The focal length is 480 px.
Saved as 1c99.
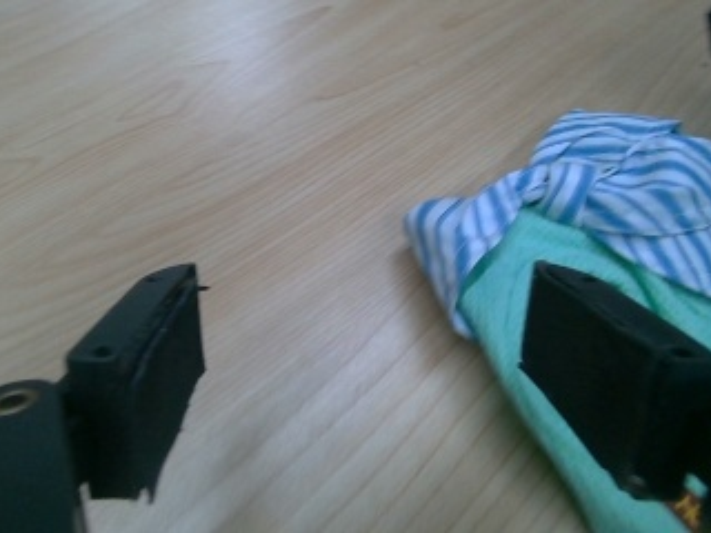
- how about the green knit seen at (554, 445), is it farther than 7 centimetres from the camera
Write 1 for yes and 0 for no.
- 1
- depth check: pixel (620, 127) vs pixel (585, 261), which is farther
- pixel (620, 127)
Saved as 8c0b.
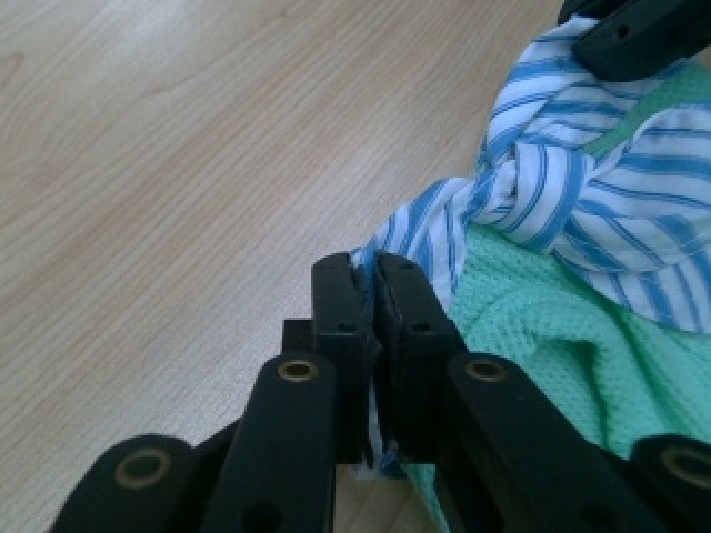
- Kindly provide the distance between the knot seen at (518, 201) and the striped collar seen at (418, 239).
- 2.9 centimetres
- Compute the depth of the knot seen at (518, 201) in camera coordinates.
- 11.4 centimetres
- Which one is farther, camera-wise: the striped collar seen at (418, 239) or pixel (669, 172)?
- pixel (669, 172)
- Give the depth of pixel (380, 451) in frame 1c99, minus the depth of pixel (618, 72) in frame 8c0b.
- 3.8 centimetres
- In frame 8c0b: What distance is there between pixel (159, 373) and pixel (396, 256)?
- 7.6 centimetres
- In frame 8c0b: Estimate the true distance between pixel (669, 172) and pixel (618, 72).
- 3.1 centimetres
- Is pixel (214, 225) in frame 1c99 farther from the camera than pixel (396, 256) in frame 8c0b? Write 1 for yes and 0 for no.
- 1
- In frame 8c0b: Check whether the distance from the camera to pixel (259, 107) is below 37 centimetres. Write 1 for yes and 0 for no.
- 1
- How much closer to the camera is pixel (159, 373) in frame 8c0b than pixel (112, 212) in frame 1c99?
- 5.6 centimetres
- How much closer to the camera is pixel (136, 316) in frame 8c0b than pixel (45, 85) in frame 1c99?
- 8.1 centimetres
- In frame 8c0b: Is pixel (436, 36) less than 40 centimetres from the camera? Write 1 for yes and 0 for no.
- 1
